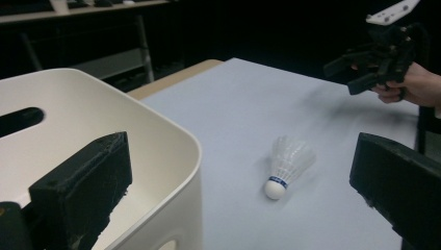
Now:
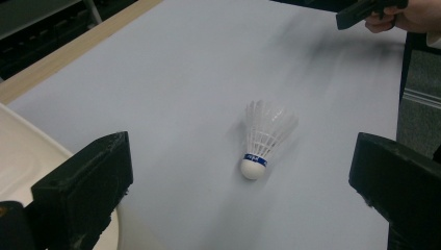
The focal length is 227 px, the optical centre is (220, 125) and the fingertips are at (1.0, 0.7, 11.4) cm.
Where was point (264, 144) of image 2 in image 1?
[286, 169]
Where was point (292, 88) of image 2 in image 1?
[313, 136]
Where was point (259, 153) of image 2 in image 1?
[281, 176]
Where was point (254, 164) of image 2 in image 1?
[276, 185]
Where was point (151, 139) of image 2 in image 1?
[192, 160]
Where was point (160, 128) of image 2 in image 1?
[200, 154]
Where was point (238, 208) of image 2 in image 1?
[260, 221]
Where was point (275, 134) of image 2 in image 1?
[295, 163]
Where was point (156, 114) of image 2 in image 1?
[198, 143]
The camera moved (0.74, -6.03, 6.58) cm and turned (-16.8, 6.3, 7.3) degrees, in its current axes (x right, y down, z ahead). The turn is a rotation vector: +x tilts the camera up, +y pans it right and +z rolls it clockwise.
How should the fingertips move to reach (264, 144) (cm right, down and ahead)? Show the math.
In image 1: (286, 169)
Lens distortion: small
With the camera's turn undone = (286, 169) rotated by (16.8, -6.3, -7.3) degrees = (260, 95)
Disparity in y = 95 - 144 = -49 px
Pixels from centre = 95 - 125 = -30 px
Depth = (focal length * move down - pixels from centre * move ahead) / disparity = (227 * (-6.03) - (-30) * 6.58) / (-49) = (-1368.81 - (-197.4)) / (-49) = -1171.41 / (-49) = 23.9 cm
Right of the camera = (x - centre x) * depth / focal length = (264 - 220) * 23.9 / 227 = 4.6 cm
Down from the camera = (y - centre y) * depth / focal length = (144 - 125) * 23.9 / 227 = 2.0 cm
From the fingertips = (right, down, depth) - fingertips = (4.6, 2.0, 23.9) - (1.0, 0.7, 11.4) = (3.6, 1.3, 12.5) cm
Between the fingers? no
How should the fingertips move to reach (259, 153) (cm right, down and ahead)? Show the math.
In image 1: (281, 176)
Lens distortion: small
With the camera's turn undone = (281, 176) rotated by (16.8, -6.3, -7.3) degrees = (256, 102)
Disparity in y = 102 - 153 = -51 px
Pixels from centre = 102 - 125 = -23 px
Depth = (focal length * move down - pixels from centre * move ahead) / disparity = (227 * (-6.03) - (-23) * 6.58) / (-51) = (-1368.81 - (-151.34)) / (-51) = -1217.47 / (-51) = 23.9 cm
Right of the camera = (x - centre x) * depth / focal length = (259 - 220) * 23.9 / 227 = 4.1 cm
Down from the camera = (y - centre y) * depth / focal length = (153 - 125) * 23.9 / 227 = 2.9 cm
From the fingertips = (right, down, depth) - fingertips = (4.1, 2.9, 23.9) - (1.0, 0.7, 11.4) = (3.1, 2.2, 12.5) cm
Between the fingers? no
